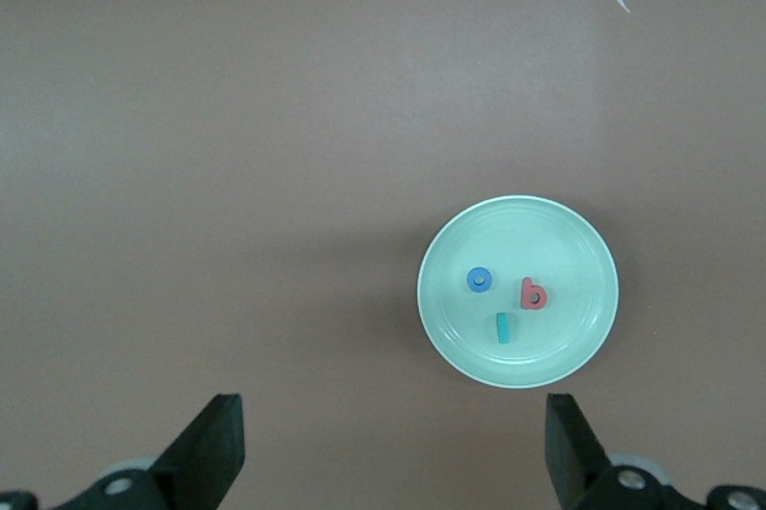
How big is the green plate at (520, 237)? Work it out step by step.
True span ~ 19.5 cm
Edge pixels: (448, 361), (587, 222)
Span in pixels = sqrt((587 - 448)**2 + (361 - 222)**2) = 197 px
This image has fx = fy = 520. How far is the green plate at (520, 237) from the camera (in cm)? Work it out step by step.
Depth = focal length * true span / span in pixels = 520 * 19.5 / 197 = 51.5 cm
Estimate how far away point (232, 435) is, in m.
0.143
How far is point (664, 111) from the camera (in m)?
0.498
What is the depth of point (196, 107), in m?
0.528
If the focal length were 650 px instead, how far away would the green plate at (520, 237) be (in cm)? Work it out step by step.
Depth = focal length * true span / span in pixels = 650 * 19.5 / 197 = 64.3 cm
